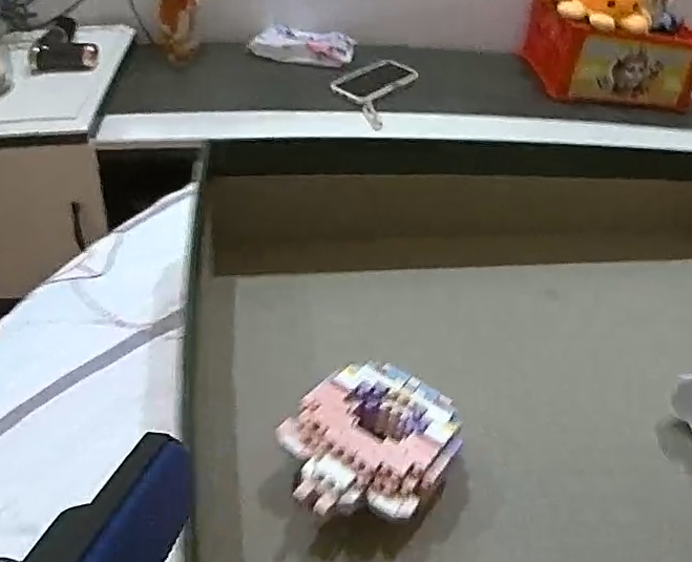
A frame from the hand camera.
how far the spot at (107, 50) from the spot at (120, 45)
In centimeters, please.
~3 centimeters
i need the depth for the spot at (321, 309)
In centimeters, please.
~27 centimeters
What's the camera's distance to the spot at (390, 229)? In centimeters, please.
~29 centimeters
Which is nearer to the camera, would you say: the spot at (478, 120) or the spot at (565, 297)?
the spot at (565, 297)
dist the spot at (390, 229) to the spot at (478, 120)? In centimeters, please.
~80 centimeters
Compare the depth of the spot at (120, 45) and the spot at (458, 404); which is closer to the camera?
the spot at (458, 404)
